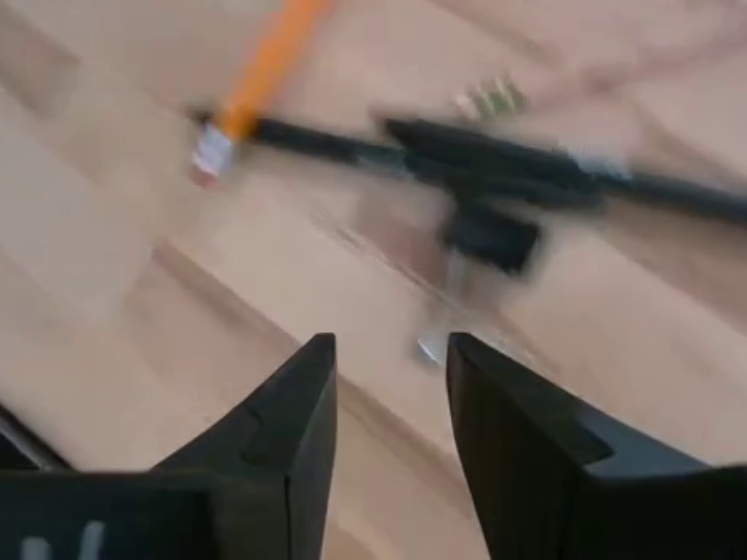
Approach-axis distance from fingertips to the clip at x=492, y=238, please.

roughly 77mm

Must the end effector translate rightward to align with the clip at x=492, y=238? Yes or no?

yes

